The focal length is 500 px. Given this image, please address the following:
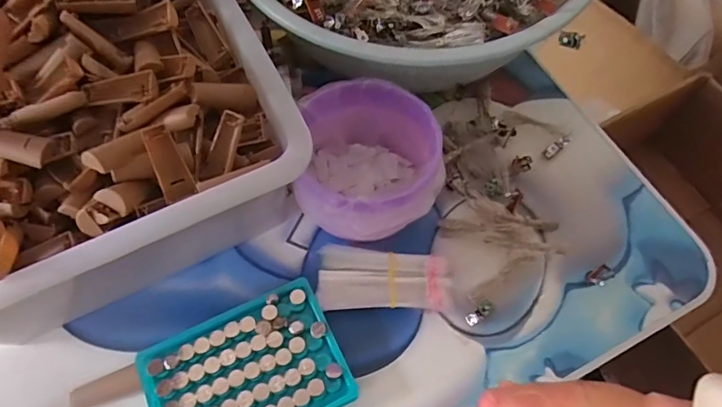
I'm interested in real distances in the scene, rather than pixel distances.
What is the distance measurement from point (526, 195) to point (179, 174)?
286mm

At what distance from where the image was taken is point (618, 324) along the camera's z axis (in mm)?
383

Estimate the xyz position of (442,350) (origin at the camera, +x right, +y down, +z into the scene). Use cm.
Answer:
(6.2, 11.1, 37.8)

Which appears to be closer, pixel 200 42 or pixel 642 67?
pixel 200 42

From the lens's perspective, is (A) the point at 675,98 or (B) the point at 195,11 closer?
(B) the point at 195,11

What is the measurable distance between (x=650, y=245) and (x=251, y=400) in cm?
33.7

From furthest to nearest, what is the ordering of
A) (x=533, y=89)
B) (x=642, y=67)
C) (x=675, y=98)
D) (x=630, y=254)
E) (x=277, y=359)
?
1. (x=642, y=67)
2. (x=675, y=98)
3. (x=533, y=89)
4. (x=630, y=254)
5. (x=277, y=359)

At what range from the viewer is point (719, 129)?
646 mm

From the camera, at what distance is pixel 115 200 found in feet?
1.006

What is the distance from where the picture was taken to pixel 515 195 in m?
0.406

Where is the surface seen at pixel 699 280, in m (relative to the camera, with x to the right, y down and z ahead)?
(0.273, 0.062, 0.402)

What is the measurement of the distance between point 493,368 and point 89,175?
307 millimetres

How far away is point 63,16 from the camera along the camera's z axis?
0.332 meters

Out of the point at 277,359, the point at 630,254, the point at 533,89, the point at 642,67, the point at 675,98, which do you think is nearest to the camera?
the point at 277,359

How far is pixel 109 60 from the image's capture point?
0.345 meters

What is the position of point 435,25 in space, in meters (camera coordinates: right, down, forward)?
(0.056, -0.134, 0.377)

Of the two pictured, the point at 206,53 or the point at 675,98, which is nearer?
the point at 206,53

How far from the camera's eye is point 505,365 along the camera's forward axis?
0.369 m

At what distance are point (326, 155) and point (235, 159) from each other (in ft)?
0.343

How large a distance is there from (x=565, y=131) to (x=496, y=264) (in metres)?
0.150

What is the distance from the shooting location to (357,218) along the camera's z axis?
0.334m

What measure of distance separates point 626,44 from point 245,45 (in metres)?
0.797

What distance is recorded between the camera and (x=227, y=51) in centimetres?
37.0
